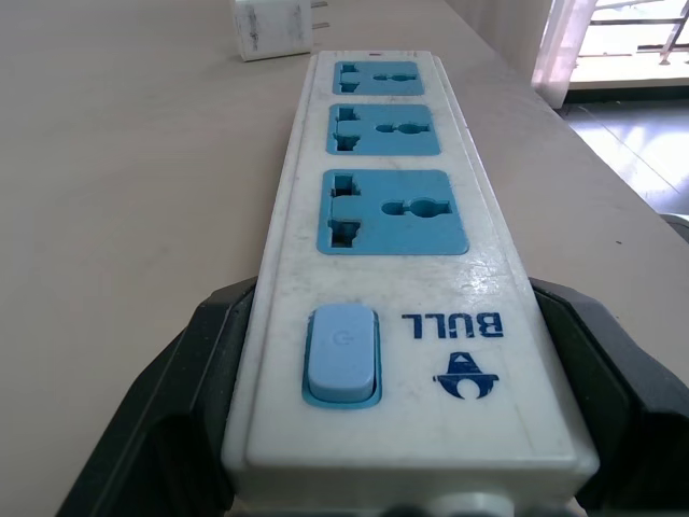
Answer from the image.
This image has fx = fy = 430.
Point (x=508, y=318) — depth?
~7.7 cm.
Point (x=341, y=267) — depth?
~8.7 cm.
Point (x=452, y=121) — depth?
~13.7 cm.
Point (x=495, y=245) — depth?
~9.3 cm.
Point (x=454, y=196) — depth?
~10.6 cm.
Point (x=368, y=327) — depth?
~7.3 cm.
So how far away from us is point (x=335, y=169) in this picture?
~11.5 cm.
